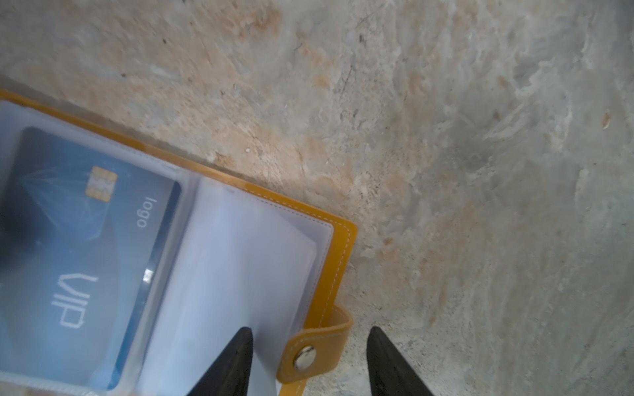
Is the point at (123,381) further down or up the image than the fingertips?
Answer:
down
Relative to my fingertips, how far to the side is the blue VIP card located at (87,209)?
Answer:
3.2 inches left
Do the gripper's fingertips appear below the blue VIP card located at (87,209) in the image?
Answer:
yes
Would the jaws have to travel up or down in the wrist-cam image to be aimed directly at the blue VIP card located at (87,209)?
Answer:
up
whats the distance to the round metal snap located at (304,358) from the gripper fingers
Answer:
approx. 0.3 inches
